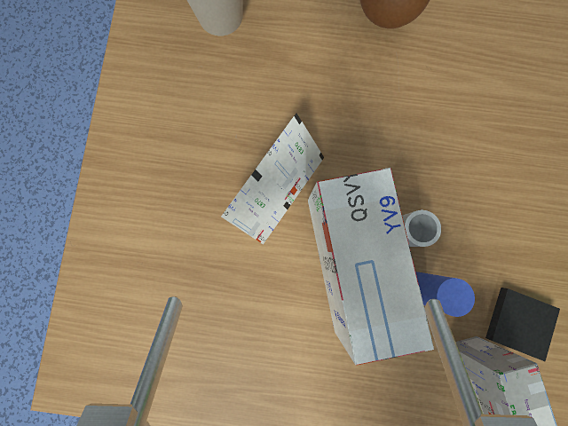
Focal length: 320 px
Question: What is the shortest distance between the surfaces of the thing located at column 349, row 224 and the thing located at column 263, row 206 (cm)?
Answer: 1

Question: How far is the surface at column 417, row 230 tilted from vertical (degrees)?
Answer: 89

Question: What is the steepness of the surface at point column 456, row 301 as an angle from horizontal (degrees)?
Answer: 0

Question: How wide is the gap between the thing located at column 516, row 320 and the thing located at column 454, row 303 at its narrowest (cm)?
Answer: 6

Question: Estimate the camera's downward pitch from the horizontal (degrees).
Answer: 83

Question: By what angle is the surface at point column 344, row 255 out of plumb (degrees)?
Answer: 90

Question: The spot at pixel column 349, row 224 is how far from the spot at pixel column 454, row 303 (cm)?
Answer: 10

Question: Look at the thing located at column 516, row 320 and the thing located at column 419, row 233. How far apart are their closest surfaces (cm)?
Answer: 9

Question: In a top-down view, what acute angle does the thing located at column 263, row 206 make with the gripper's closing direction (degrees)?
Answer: 55

